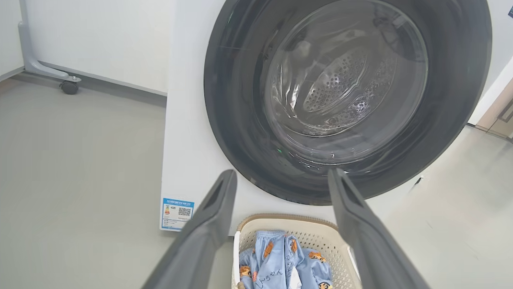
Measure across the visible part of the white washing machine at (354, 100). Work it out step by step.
Real size ≈ 53.8 cm
Edge pixels: (168, 100), (477, 100)
Size in the image = 477 - 168 = 309 px
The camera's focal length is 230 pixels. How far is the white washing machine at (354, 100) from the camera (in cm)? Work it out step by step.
Distance from the camera = focal length * real size / size in the image = 230 * 53.8 / 309 = 40.0 cm
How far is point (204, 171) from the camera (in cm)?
46.3
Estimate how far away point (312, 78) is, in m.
0.435
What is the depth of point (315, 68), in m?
0.423
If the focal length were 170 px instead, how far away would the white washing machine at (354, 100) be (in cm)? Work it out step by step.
Distance from the camera = focal length * real size / size in the image = 170 * 53.8 / 309 = 29.6 cm
